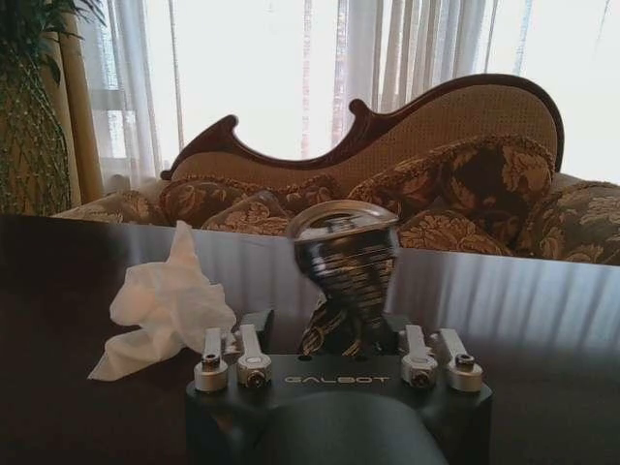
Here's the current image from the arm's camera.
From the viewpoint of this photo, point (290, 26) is 2.0 metres away.
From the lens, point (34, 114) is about 1.7 metres away.
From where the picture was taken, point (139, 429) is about 0.2 metres away.
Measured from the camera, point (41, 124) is 1.7 metres away.
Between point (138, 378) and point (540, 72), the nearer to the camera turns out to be point (138, 378).
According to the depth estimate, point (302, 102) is 2.1 metres from the camera.
